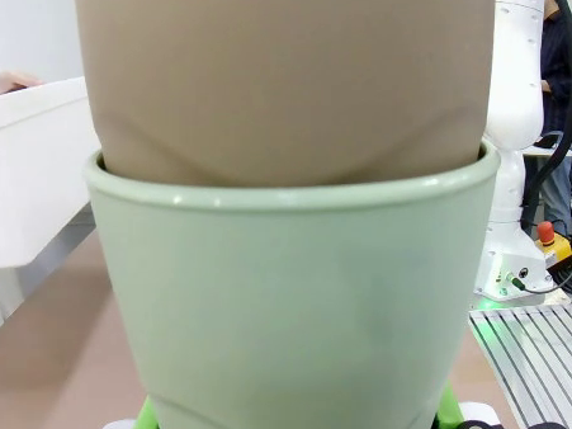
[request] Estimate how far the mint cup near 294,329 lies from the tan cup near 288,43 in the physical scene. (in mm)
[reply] 39mm
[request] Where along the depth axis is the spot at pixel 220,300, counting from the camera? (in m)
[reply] 0.065m
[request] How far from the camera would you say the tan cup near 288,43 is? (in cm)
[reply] 5.3cm
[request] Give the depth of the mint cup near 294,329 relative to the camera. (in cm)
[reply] 6.5cm
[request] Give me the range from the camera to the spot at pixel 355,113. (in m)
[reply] 0.058m
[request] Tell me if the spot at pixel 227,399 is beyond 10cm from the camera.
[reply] no
